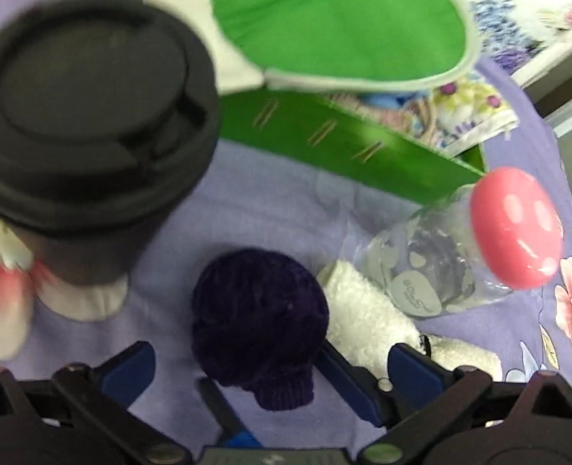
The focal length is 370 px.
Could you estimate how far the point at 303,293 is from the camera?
0.527 feet

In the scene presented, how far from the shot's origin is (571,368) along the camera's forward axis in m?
0.336

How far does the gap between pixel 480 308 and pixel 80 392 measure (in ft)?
1.011

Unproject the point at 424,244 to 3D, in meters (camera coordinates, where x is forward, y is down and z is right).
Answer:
(0.195, 0.006, 0.077)

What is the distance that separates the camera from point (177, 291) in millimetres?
190

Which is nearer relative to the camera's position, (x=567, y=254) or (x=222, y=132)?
(x=222, y=132)

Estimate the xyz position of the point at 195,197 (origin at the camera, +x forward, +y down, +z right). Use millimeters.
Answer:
(216, -21, -54)

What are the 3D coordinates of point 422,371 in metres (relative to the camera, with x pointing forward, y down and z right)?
(0.107, 0.044, 0.044)

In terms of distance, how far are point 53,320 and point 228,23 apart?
0.169 m

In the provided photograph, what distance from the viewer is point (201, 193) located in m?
0.218

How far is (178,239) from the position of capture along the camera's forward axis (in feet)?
0.660

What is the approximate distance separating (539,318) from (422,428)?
0.375 metres

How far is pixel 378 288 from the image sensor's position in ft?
0.742

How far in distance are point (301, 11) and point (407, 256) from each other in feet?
0.490

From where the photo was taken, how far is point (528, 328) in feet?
1.038

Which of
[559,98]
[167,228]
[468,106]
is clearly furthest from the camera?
[559,98]

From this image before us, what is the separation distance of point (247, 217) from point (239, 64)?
9.5 cm

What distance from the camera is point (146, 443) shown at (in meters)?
0.059

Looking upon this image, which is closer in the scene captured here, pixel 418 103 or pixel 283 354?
pixel 283 354

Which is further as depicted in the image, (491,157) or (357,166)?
(491,157)

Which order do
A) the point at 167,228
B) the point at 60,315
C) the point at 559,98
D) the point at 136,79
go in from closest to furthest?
the point at 136,79
the point at 60,315
the point at 167,228
the point at 559,98

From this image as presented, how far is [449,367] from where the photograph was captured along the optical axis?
0.208 metres
